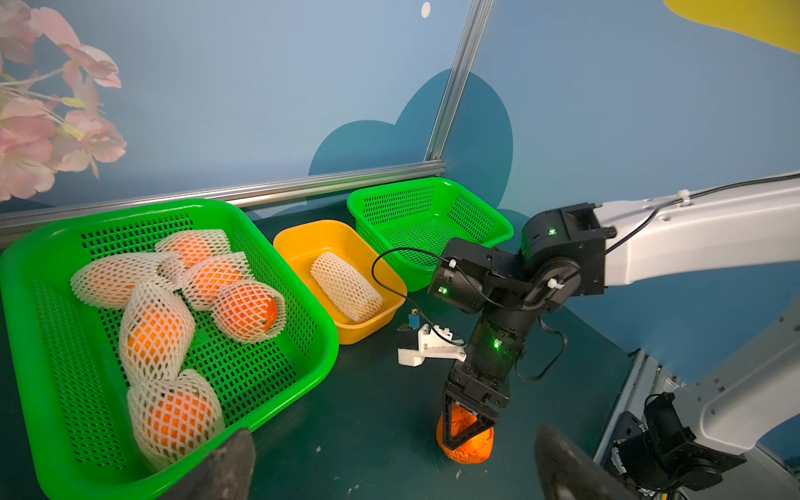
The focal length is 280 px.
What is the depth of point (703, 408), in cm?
33.8
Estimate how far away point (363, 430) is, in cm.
37.4
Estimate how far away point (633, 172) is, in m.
0.548
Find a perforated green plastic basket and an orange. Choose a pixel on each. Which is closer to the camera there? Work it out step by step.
Perforated green plastic basket: pixel (90, 462), depth ≈ 24.2 cm
Orange: pixel (246, 311), depth ≈ 36.7 cm
Comparison: 24.2 < 36.7
Closer: perforated green plastic basket
